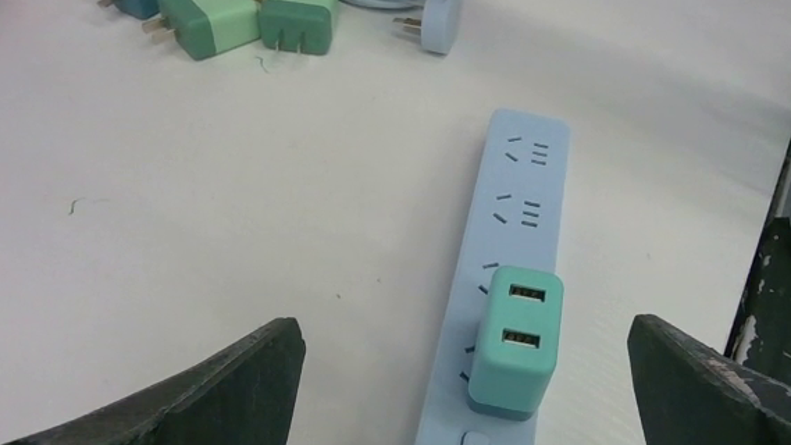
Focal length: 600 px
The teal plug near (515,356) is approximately 26 mm in width.
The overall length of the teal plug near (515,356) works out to 55 mm.
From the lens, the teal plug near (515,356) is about 193 mm away.
